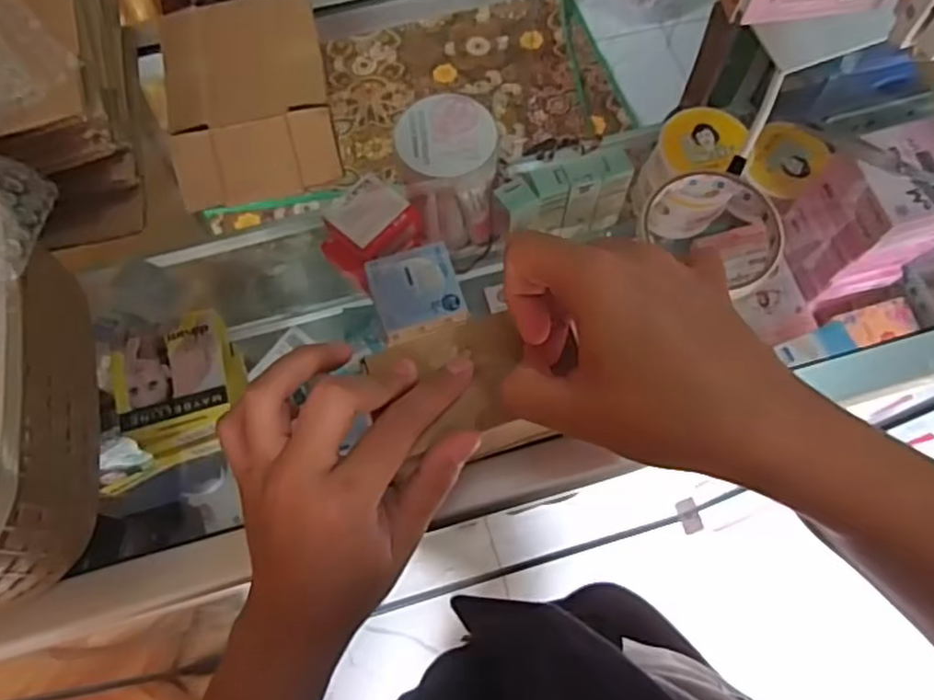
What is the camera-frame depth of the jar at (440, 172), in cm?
61.7
